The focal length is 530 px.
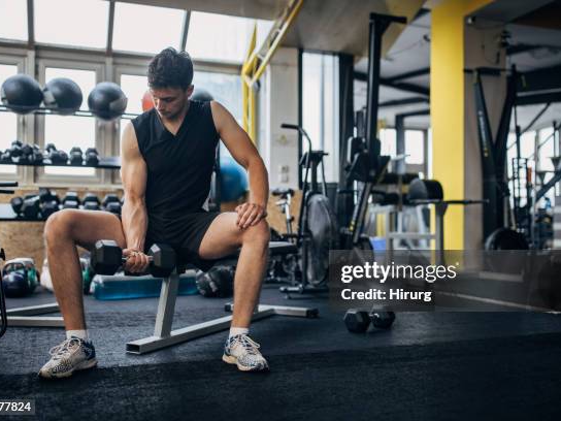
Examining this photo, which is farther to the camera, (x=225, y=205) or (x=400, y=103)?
(x=400, y=103)

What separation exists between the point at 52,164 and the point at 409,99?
776cm

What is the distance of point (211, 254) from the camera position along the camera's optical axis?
1.91 meters

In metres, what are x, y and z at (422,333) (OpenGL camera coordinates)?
(0.60, -0.52, -2.27)

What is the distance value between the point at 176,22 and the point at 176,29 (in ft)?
0.27

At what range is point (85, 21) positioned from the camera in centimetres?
586

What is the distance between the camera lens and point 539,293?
9.95 ft

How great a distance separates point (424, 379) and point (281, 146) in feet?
14.1

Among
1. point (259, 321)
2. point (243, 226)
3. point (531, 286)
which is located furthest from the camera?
point (531, 286)

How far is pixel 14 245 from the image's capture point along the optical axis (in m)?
4.81

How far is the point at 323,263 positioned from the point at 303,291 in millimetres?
348

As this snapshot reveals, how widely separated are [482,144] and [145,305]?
3.41 m

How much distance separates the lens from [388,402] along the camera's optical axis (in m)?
1.35

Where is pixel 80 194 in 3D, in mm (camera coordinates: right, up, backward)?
(-1936, 155, -5150)

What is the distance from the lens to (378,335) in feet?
7.33

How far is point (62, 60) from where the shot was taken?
5776mm

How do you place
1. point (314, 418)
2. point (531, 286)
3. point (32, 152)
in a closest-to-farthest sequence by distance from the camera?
point (314, 418), point (531, 286), point (32, 152)

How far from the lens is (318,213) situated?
3.46m

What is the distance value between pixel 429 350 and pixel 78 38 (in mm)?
5287

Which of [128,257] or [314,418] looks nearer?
[314,418]

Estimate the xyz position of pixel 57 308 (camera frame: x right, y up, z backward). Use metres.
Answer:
(-1.22, -0.53, -2.91)

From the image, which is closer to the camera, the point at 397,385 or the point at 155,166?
the point at 397,385

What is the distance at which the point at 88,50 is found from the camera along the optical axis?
5.83 metres
